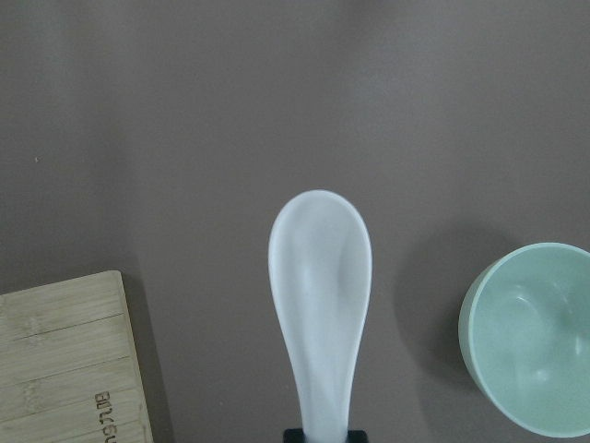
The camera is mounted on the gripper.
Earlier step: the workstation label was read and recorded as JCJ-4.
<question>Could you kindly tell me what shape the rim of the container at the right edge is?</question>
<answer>Its rim is round.</answer>
<question>Estimate depth: the bowl seen at <535, 337>. I need it in inches. A rough figure will do. Don't use digits.</question>
<answer>fourteen inches</answer>
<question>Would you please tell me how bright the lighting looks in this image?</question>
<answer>Rather dim and soft</answer>
<question>Let me know the depth of the spoon seen at <322, 295>. I need it in inches. A rough figure will do. Don't use digits.</question>
<answer>six inches</answer>
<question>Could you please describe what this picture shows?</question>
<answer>A white spoon-like utensil is seen from above over a grey-brown surface, with a pale green cup or bowl on the right and part of a wooden board on the left.</answer>
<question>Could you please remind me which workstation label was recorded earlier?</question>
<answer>JCJ-4</answer>
